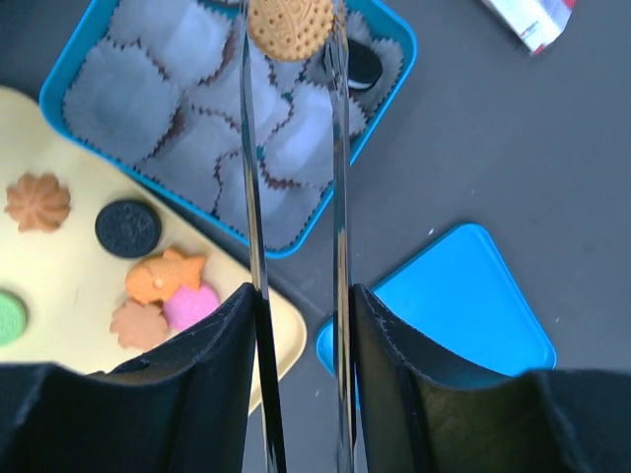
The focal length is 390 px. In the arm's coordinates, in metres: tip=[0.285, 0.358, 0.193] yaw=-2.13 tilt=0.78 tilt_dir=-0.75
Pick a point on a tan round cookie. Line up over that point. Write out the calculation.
Tan round cookie: at (288, 30)
Where the gripper would land: (275, 247)
Error right in the image ~ -0.007 m (measured parallel to the ground, though from here the point appears right of the landing spot)
Error up in the image ~ 0.097 m
Image right, in the arm's axes = (cos(yaw), sin(yaw)) = (cos(-2.13), sin(-2.13)) = (-0.531, -0.848)
Image up, in the arm's axes = (-sin(yaw), cos(yaw)) = (0.848, -0.531)
Move = error right * image right + error up * image up = -0.007 * (-0.531, -0.848) + 0.097 * (0.848, -0.531) = (0.086, -0.046) m
Goal = tip + move = (0.285, 0.358) + (0.086, -0.046) = (0.371, 0.312) m
Length of the move = sqrt(0.086**2 + (-0.046)**2) = 0.098 m
Lined up before moving (within 0.02 m)? 0.098 >= 0.02, so no
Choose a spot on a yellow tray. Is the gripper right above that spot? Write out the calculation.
Yellow tray: at (69, 281)
Where the gripper would land: (275, 247)
Error right in the image ~ -0.155 m
Error up in the image ~ -0.029 m
Image right, in the arm's axes = (cos(yaw), sin(yaw)) = (cos(-2.13), sin(-2.13)) = (-0.531, -0.848)
Image up, in the arm's axes = (-sin(yaw), cos(yaw)) = (0.848, -0.531)
Move = error right * image right + error up * image up = -0.155 * (-0.531, -0.848) + (-0.029) * (0.848, -0.531) = (0.058, 0.147) m
Goal = tip + move = (0.285, 0.358) + (0.058, 0.147) = (0.343, 0.505) m
Length of the move = sqrt(0.058**2 + 0.147**2) = 0.158 m
Lined up (within 0.02 m)? 0.158 >= 0.02, so no
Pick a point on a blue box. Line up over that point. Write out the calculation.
Blue box: at (385, 22)
Where the gripper would land: (275, 247)
Error right in the image ~ 0.076 m
Error up in the image ~ 0.158 m
Image right, in the arm's axes = (cos(yaw), sin(yaw)) = (cos(-2.13), sin(-2.13)) = (-0.531, -0.848)
Image up, in the arm's axes = (-sin(yaw), cos(yaw)) = (0.848, -0.531)
Move = error right * image right + error up * image up = 0.076 * (-0.531, -0.848) + 0.158 * (0.848, -0.531) = (0.094, -0.148) m
Goal = tip + move = (0.285, 0.358) + (0.094, -0.148) = (0.379, 0.210) m
Length of the move = sqrt(0.094**2 + (-0.148)**2) = 0.175 m
Lined up before moving (within 0.02 m)? 0.175 >= 0.02, so no
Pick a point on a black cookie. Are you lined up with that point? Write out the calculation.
Black cookie: at (128, 227)
Where the gripper would land: (275, 247)
Error right in the image ~ -0.106 m
Error up in the image ~ 0.014 m
Image right, in the arm's axes = (cos(yaw), sin(yaw)) = (cos(-2.13), sin(-2.13)) = (-0.531, -0.848)
Image up, in the arm's axes = (-sin(yaw), cos(yaw)) = (0.848, -0.531)
Move = error right * image right + error up * image up = -0.106 * (-0.531, -0.848) + 0.014 * (0.848, -0.531) = (0.068, 0.082) m
Goal = tip + move = (0.285, 0.358) + (0.068, 0.082) = (0.353, 0.440) m
Length of the move = sqrt(0.068**2 + 0.082**2) = 0.107 m
Lined up (within 0.02 m)? 0.107 >= 0.02, so no
